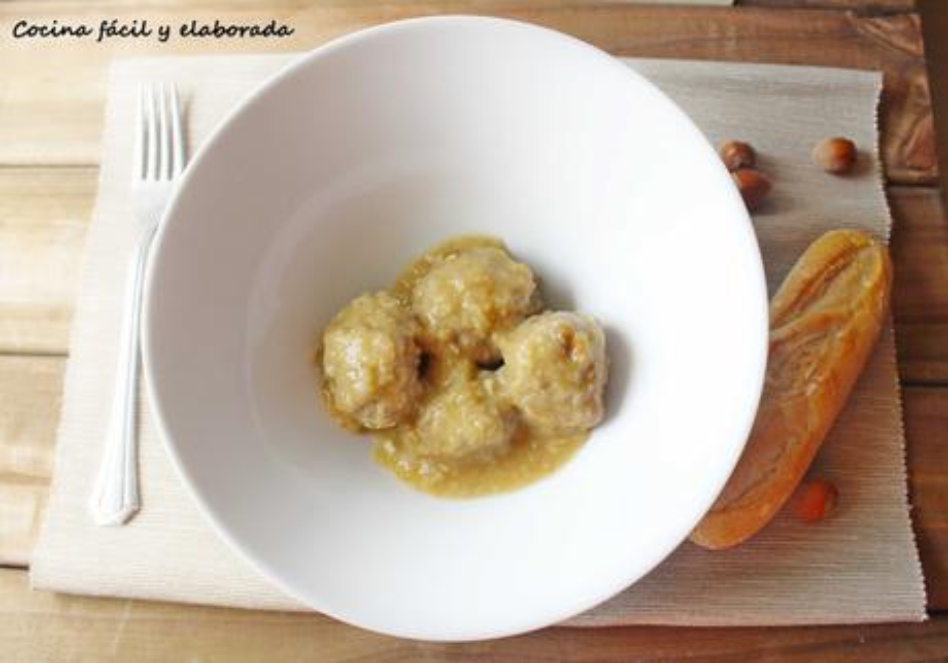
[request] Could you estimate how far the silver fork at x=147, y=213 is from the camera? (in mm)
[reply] It's 720 millimeters away.
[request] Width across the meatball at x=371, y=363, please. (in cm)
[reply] Probably around 5.6 centimeters.
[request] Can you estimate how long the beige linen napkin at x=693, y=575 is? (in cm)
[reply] Roughly 37.6 centimeters.
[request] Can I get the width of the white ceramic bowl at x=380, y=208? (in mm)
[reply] About 257 millimeters.
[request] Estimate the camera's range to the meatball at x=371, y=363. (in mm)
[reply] Looks like 630 millimeters.
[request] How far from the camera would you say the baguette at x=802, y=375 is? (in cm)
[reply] 67.8 centimeters or so.
